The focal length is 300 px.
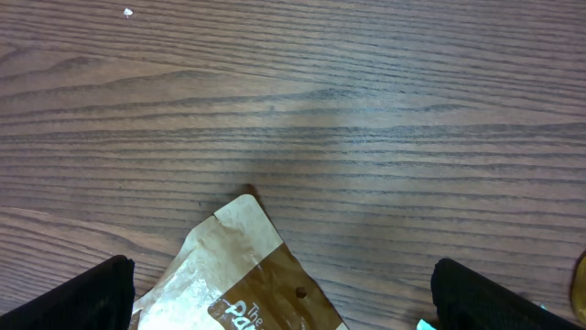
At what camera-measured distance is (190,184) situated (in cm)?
21.0

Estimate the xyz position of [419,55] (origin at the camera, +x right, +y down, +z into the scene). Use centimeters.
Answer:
(8.3, -6.9, 19.0)

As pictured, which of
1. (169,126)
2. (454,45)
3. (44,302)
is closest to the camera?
(44,302)

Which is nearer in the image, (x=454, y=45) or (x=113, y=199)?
(x=454, y=45)

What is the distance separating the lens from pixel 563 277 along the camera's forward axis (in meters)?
0.189

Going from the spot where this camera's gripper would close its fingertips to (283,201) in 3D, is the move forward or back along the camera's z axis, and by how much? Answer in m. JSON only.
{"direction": "forward", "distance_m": 0.109}

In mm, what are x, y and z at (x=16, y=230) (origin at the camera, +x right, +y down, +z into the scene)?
(-211, 52, 227)

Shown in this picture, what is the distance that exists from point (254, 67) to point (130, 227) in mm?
147

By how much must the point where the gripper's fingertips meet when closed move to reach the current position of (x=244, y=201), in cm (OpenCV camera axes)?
(-3.0, -1.0, 10.5)

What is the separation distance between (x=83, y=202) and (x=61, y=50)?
0.111 meters

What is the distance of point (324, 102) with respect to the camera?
19.7cm

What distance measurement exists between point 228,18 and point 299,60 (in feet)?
0.186

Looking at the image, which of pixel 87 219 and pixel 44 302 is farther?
pixel 87 219

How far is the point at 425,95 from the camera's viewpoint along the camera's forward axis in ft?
0.626

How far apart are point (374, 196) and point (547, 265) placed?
0.118 m

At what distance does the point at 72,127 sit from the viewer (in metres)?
0.217

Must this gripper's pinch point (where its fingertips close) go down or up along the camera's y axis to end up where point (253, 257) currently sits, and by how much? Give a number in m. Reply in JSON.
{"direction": "down", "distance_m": 0.026}

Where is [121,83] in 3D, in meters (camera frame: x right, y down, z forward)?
(-0.121, -0.057, 0.211)

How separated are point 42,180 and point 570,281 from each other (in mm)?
373

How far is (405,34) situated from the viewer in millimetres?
190

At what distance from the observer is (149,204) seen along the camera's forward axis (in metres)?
0.214

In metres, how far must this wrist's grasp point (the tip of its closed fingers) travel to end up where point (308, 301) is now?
0.121

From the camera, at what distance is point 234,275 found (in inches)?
7.30

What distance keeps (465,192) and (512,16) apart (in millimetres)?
114

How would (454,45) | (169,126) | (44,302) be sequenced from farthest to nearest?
(169,126) → (454,45) → (44,302)

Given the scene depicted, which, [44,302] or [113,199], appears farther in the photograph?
[113,199]

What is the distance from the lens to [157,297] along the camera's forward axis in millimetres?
185
